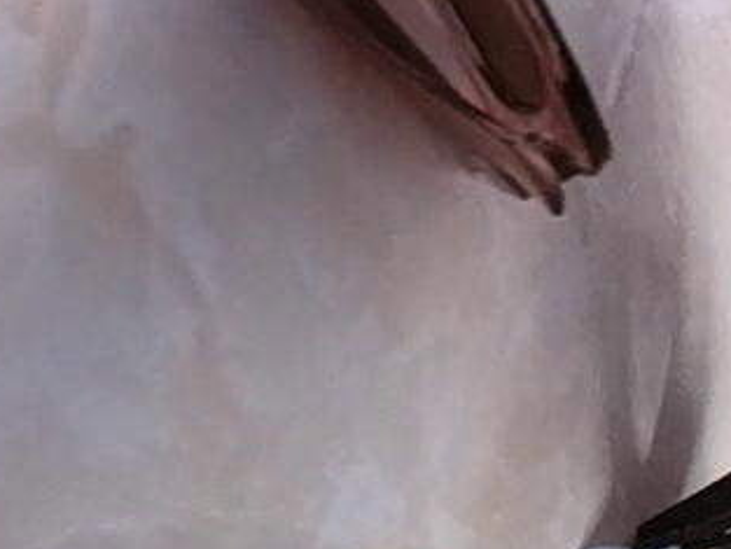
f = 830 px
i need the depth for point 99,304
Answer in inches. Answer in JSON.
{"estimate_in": 3.7}
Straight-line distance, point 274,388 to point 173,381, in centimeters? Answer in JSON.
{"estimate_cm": 1.5}
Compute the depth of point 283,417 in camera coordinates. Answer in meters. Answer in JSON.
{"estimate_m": 0.108}
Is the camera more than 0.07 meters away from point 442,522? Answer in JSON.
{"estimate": true}
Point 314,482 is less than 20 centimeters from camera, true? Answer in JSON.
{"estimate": true}
